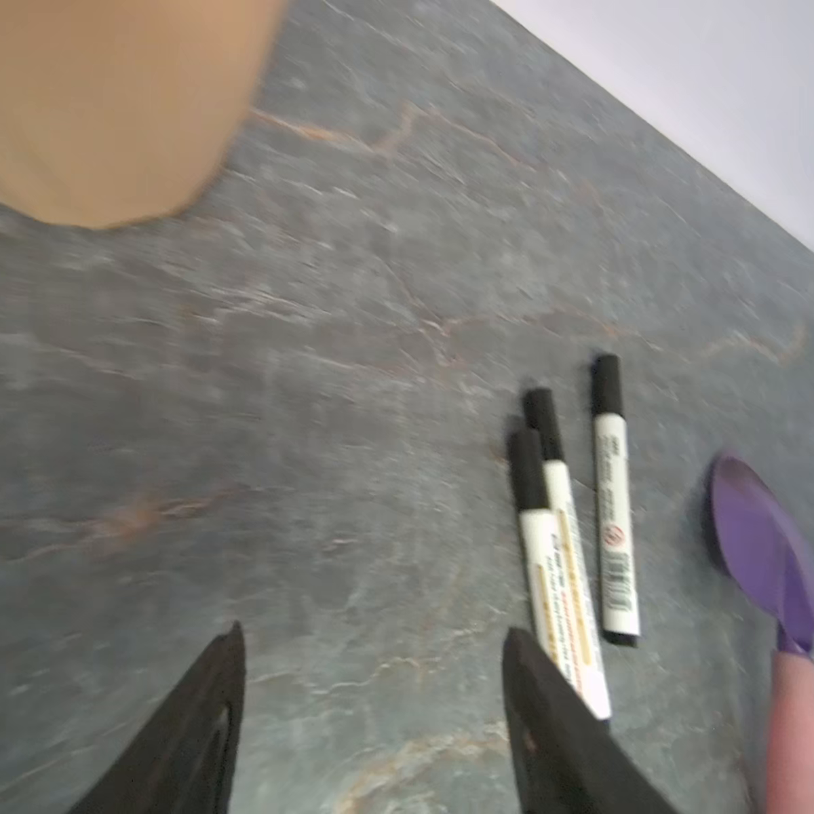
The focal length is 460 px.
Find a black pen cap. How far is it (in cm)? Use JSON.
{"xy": [608, 402], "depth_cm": 24.4}
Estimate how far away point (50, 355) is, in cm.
14.8
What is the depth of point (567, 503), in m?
0.208
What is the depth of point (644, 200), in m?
0.337
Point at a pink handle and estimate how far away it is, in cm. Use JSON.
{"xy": [798, 778], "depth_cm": 21.3}
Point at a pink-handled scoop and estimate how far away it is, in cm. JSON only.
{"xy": [767, 552], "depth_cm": 24.9}
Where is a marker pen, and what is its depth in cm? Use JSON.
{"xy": [622, 629], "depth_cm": 20.5}
